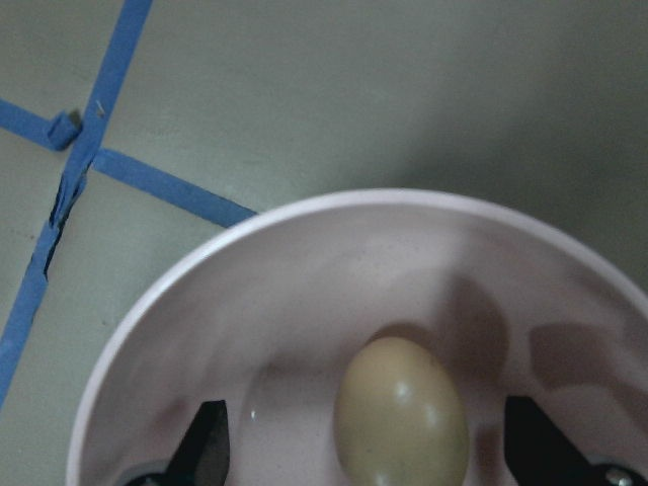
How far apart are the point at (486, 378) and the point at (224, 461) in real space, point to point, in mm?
90 mm
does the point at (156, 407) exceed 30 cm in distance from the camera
No
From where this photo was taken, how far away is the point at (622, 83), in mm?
163 mm
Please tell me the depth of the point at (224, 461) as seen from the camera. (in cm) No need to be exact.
14 cm
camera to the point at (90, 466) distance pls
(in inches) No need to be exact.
5 in
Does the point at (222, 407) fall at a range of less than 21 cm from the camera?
Yes
